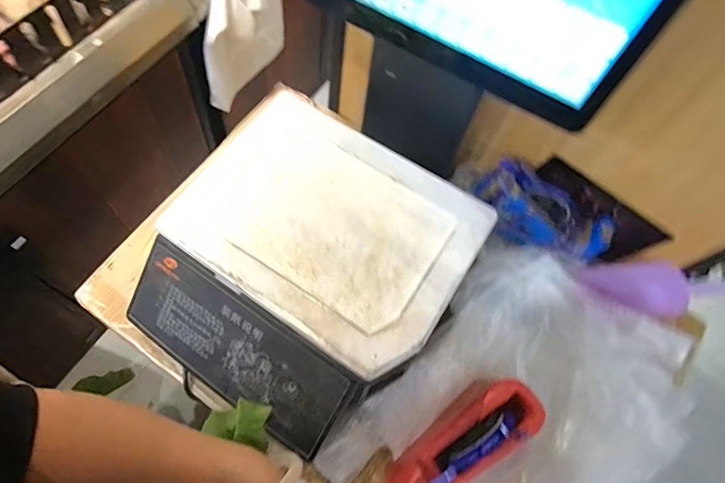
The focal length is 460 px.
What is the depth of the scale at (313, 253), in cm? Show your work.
Endpoints: (385, 147), (212, 394)
Real span ≈ 40.7 cm
Span in the image = √((385 − 212)² + (394 − 147)²) = 302 px
Distance = focal length × real span / span in the image = 460 × 40.7 / 302 = 62.0 cm
